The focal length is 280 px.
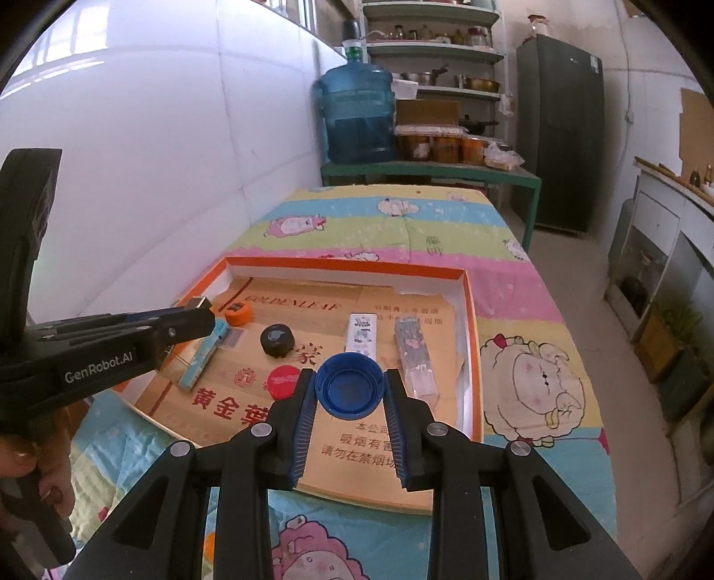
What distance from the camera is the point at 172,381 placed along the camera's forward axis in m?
0.215

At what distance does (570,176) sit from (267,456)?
7.197 ft

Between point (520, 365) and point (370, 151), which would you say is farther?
point (370, 151)

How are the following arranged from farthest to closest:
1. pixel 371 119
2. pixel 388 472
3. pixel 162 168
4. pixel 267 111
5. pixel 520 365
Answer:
pixel 371 119, pixel 267 111, pixel 162 168, pixel 520 365, pixel 388 472

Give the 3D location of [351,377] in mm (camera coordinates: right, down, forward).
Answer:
(0, 31, 116)

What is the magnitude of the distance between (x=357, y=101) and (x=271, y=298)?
2.791 feet

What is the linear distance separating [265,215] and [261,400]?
1.576 ft

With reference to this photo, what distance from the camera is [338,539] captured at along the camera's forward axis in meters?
0.119

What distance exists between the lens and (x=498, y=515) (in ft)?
0.158

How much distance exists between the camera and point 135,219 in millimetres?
261

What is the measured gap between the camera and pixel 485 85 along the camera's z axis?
49.26 inches

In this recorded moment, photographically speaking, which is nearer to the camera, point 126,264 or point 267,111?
point 126,264

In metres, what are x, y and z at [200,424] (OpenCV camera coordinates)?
(-0.122, 0.097, 0.183)

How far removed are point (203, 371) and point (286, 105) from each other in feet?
2.327

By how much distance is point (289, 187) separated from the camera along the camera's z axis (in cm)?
68.7

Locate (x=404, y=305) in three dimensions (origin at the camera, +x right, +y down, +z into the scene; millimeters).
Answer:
(53, 0, 278)

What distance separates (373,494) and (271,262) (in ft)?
0.889

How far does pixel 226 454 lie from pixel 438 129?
1.059 metres

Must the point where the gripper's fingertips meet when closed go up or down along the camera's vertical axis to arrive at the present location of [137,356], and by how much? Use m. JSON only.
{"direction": "up", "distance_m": 0.017}

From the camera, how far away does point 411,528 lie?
0.120 metres

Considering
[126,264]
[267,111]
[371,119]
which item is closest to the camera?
[126,264]

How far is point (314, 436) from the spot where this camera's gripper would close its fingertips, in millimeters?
78

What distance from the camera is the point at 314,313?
0.277 meters

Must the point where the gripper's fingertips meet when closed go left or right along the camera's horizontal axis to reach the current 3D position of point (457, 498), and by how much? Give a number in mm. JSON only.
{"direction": "right", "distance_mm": 22}

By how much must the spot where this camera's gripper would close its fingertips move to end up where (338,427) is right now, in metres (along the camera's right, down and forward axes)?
(-0.011, 0.050, 0.052)

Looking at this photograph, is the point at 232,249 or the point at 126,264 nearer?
the point at 126,264

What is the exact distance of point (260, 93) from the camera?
18.32 inches
